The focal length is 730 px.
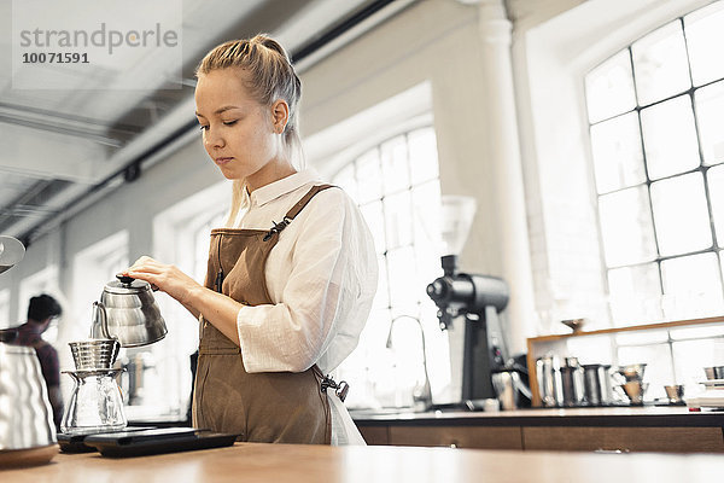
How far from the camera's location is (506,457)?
729 millimetres

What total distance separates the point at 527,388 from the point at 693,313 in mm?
763

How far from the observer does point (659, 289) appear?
3516 millimetres

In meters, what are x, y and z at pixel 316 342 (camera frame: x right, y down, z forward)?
(-0.08, 0.17, 1.23)

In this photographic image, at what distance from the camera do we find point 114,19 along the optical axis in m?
5.05

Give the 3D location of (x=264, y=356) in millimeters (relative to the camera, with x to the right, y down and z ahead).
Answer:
(-163, 194, 1225)

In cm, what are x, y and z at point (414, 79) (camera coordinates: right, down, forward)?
(33, -103, 462)

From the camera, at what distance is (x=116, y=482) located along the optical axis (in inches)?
26.8

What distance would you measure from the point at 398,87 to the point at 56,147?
321 centimetres

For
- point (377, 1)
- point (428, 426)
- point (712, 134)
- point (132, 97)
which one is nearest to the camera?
point (428, 426)

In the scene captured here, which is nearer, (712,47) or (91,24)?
(712,47)

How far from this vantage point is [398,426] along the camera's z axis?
2.87m

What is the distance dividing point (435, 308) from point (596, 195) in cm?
128

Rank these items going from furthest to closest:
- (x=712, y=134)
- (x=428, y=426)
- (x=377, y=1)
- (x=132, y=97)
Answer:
(x=132, y=97) > (x=377, y=1) > (x=712, y=134) > (x=428, y=426)

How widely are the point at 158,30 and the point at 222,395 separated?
4492mm

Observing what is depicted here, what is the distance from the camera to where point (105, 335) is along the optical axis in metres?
1.24

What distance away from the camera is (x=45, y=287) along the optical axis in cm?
614

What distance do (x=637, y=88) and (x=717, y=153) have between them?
59cm

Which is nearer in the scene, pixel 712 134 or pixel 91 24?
pixel 712 134

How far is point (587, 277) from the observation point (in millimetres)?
3719

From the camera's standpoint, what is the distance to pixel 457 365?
4066mm

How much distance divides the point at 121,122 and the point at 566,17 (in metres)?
4.06

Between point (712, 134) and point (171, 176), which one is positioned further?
point (171, 176)
